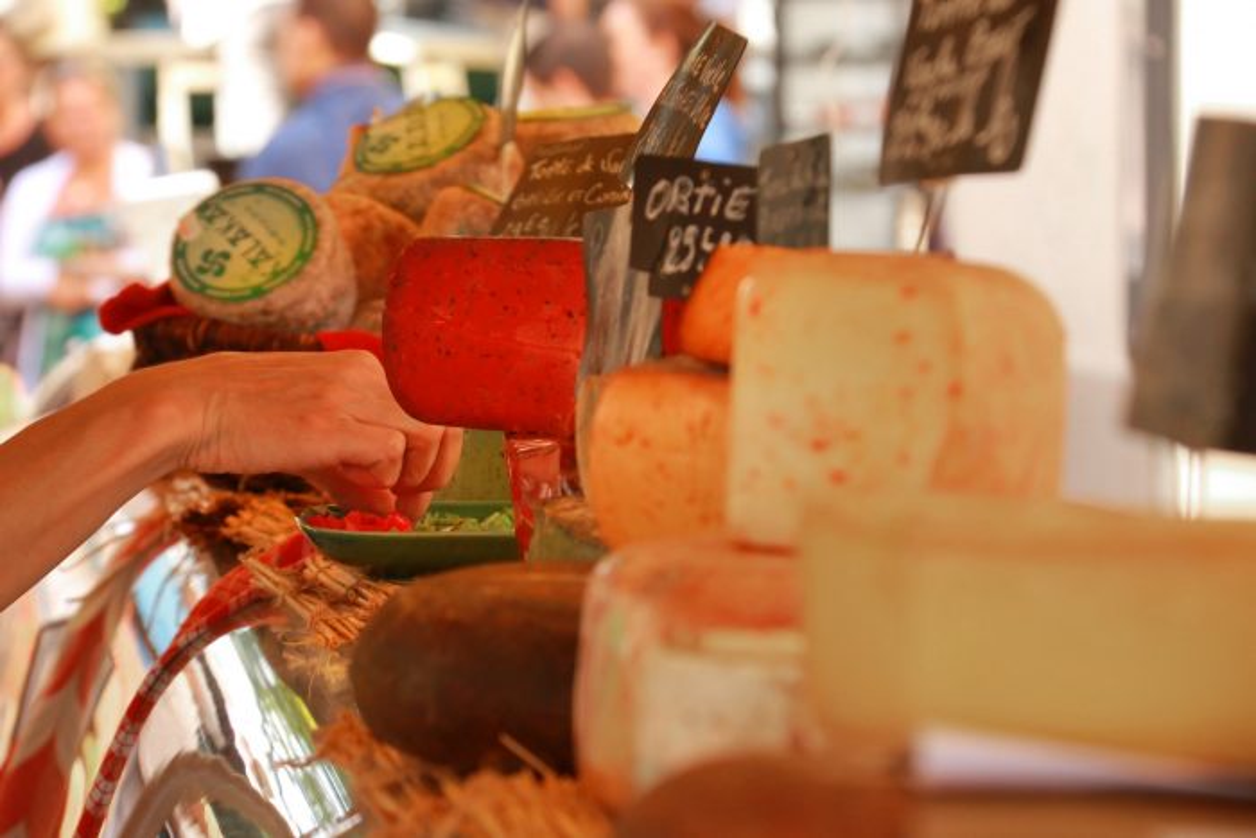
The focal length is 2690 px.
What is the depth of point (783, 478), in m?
1.039
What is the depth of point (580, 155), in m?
1.603
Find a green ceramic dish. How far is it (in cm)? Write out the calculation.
Pixel: (415, 544)
Edge pixels: (314, 544), (517, 542)
Size in pixels = √((517 - 314)² + (544 - 542)²) = 203 px
Actual size ≈ 11.4 cm
Distance = focal length × actual size / size in pixels = 2690 × 11.4 / 203 = 151.1 cm
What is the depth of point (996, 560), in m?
0.866
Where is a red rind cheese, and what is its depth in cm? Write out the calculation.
Pixel: (488, 332)
Edge pixels: (388, 295), (578, 366)
Size in pixels = √((578 - 388)² + (366 - 295)²) = 203 px
Actual size ≈ 11.1 cm
Distance = focal length × actual size / size in pixels = 2690 × 11.1 / 203 = 147.1 cm
